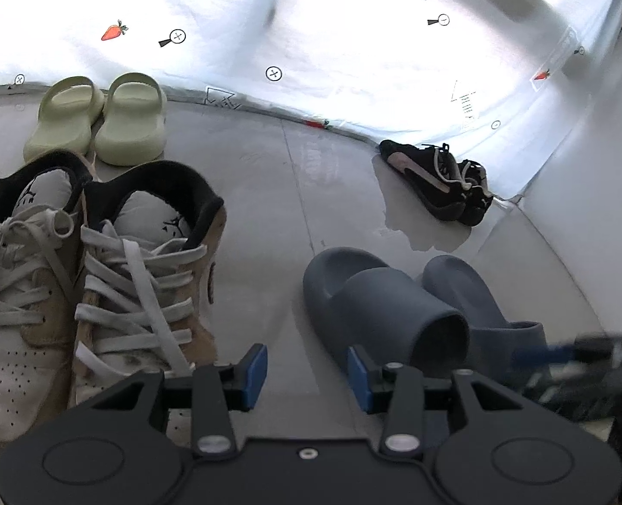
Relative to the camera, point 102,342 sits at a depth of 13.5 centimeters.
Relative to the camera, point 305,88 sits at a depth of 55.0 centimeters.
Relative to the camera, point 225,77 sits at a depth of 51.1 centimeters.
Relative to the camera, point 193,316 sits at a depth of 16.8 centimeters.
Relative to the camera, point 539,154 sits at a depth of 73.2 centimeters.
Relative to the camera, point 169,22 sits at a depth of 40.7 centimeters.
